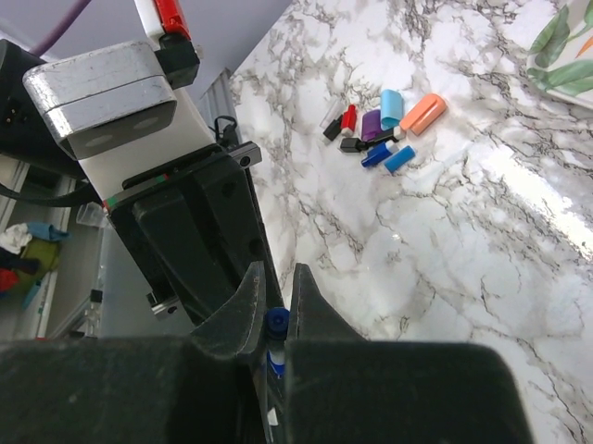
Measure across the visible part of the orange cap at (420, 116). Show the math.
Real span ≈ 4.2 cm
Endpoints: (408, 130), (440, 97)
Span in pixels = √((440 - 408)² + (130 - 97)²) = 46 px
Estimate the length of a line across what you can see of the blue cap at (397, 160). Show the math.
Real span ≈ 3.0 cm
Endpoints: (387, 168), (412, 149)
Span in pixels = √((412 - 387)² + (168 - 149)²) = 31 px
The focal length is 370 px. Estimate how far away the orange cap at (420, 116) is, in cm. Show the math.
Depth = focal length · real span / span in pixels = 370 · 4.2 / 46 = 33.8 cm
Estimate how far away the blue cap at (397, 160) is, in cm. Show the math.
Depth = focal length · real span / span in pixels = 370 · 3.0 / 31 = 35.8 cm
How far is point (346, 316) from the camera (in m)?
0.353
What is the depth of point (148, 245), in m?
0.172
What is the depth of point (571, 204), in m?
0.254
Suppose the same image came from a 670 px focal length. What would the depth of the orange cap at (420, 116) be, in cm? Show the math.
Depth = focal length · real span / span in pixels = 670 · 4.2 / 46 = 61.2 cm
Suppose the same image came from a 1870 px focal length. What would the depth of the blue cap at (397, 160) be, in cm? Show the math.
Depth = focal length · real span / span in pixels = 1870 · 3.0 / 31 = 181.0 cm
